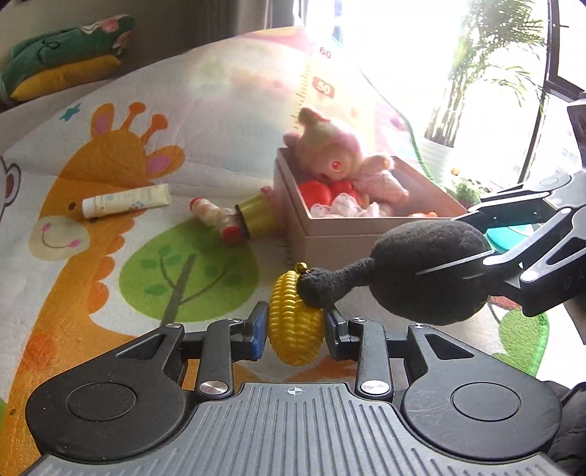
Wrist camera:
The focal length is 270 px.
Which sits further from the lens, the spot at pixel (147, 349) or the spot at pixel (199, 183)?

spot at pixel (199, 183)

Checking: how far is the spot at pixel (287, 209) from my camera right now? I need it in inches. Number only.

11.3

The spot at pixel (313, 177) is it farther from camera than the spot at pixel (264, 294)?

Yes.

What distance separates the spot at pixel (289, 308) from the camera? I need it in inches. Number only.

5.1

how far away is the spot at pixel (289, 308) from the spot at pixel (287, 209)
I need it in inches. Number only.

6.7

